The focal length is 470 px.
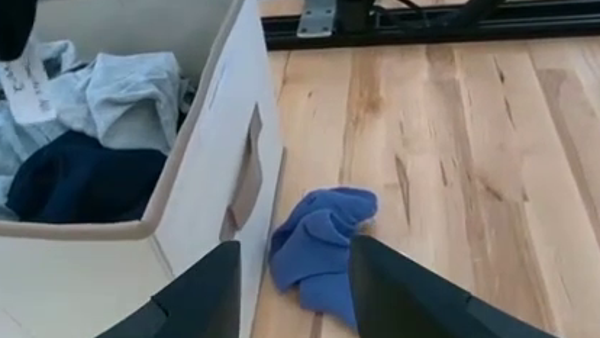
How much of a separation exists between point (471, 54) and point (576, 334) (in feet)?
1.408

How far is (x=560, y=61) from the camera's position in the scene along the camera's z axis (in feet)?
2.152

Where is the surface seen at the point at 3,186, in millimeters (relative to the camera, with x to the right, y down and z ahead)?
(-218, 13, 325)

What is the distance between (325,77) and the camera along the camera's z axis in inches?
27.10

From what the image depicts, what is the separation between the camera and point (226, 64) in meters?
0.341

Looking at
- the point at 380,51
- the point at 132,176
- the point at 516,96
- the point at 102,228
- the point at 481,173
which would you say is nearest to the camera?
the point at 102,228

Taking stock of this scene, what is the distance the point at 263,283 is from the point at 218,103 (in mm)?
194

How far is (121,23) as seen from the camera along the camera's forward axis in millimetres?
480

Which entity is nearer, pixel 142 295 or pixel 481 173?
pixel 142 295

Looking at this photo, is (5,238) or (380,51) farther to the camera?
(380,51)

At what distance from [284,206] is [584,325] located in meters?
0.281

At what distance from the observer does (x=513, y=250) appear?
439 mm

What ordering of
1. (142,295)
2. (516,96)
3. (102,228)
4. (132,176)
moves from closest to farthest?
1. (102,228)
2. (142,295)
3. (132,176)
4. (516,96)

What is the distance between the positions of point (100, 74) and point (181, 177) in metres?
0.198

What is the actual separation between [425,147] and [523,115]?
0.128m

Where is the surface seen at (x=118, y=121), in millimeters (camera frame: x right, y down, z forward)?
(-142, -37, 354)

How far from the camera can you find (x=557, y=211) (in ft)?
1.536

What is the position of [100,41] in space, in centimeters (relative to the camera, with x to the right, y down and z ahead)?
(-21.4, -13.7, 48.9)

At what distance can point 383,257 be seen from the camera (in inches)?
3.69

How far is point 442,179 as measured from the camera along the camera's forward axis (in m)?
0.514

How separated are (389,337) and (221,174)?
0.252m

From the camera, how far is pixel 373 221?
0.480 m
